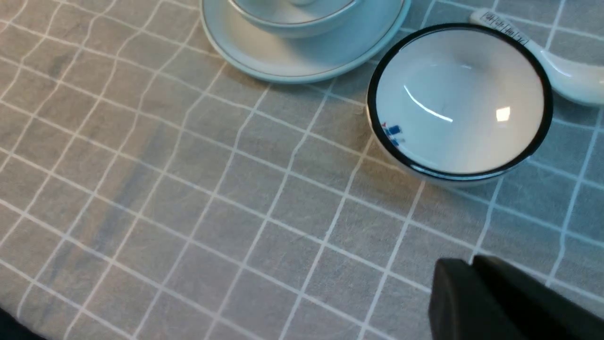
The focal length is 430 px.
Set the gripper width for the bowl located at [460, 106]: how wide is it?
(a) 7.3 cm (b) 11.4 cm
(b)
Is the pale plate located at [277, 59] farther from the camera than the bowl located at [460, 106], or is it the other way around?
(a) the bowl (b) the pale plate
(b)
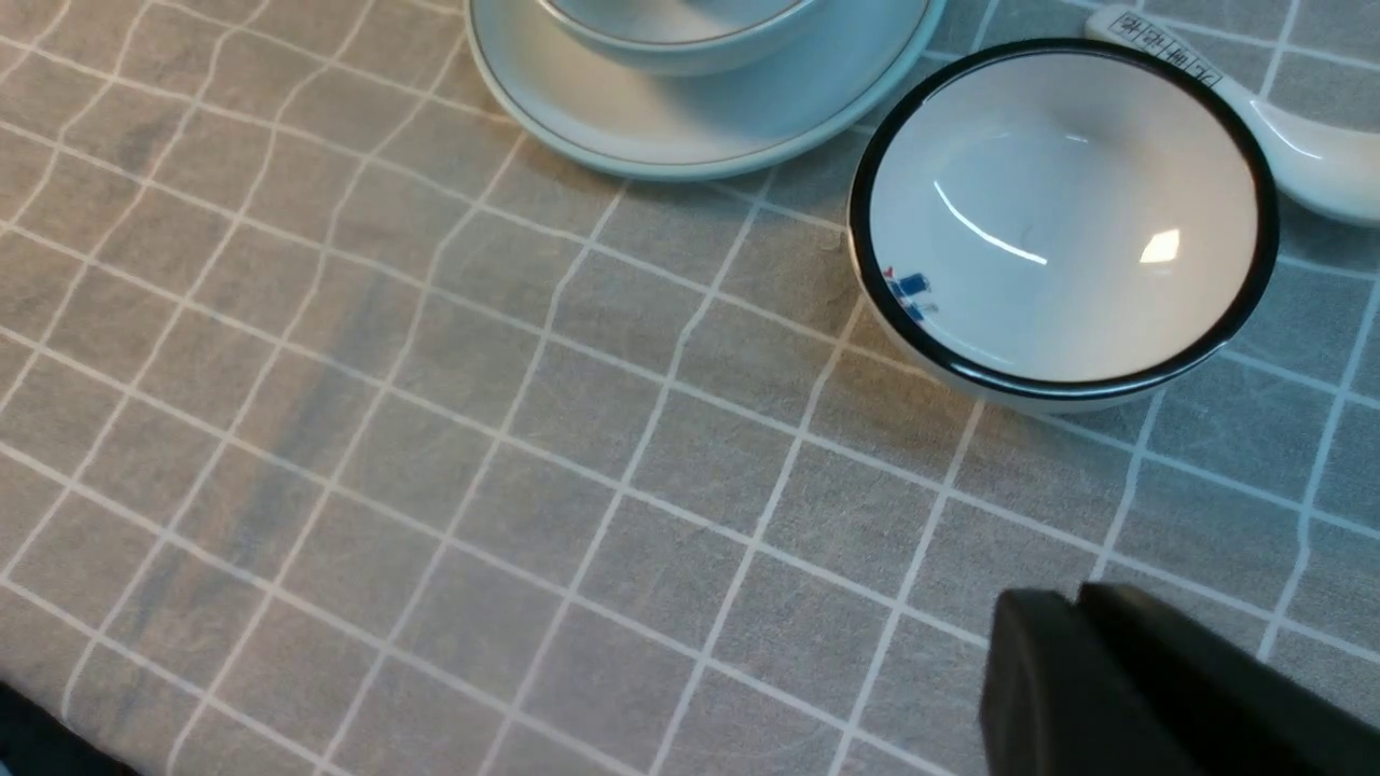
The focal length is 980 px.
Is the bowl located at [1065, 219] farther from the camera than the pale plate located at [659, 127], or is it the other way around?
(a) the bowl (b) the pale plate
(b)
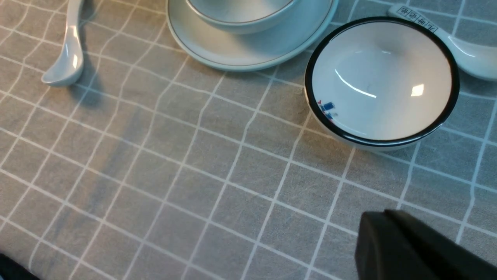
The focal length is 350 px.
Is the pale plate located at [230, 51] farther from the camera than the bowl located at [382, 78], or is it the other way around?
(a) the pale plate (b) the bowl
(a)
